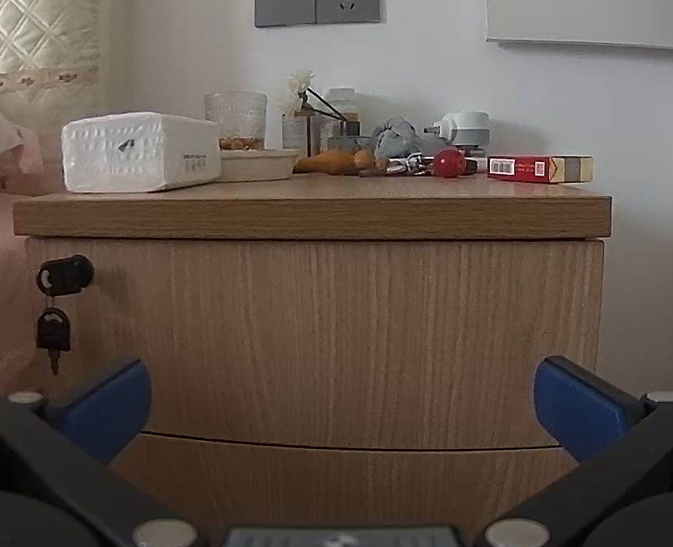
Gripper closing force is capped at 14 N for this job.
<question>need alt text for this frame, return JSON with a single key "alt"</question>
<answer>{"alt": "Wrist view of a wooden cabinet with assorted items on top, between two blue-padded gripper fingers"}</answer>
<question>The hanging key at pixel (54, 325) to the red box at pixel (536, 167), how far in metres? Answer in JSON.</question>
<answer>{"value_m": 0.39}</answer>
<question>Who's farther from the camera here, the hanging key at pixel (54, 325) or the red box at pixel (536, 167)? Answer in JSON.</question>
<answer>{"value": "red box"}</answer>
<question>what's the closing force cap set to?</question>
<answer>The closing force is capped at 14 N.</answer>
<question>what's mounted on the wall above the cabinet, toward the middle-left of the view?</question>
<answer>A grey outlet and switch panel.</answer>
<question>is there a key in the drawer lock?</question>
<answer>Yes, there is.</answer>
